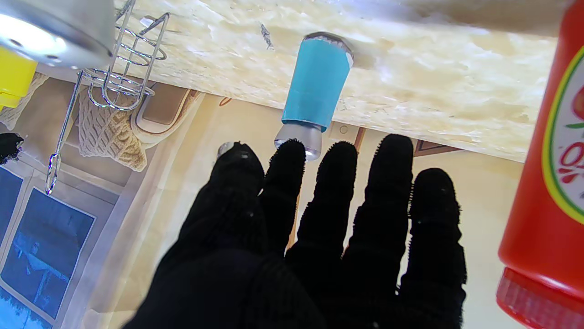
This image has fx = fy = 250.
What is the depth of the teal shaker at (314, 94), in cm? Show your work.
Actual size ≈ 3.8 cm
Endpoints: (289, 86), (337, 103)
Size in pixels = sqrt((337 - 289)^2 + (103 - 86)^2) = 51 px
Distance from the camera = focal length * actual size / size in pixels = 250 * 3.8 / 51 = 18.6 cm
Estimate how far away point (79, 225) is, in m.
0.522
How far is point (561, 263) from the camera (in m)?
0.084
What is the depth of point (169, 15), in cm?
22.4
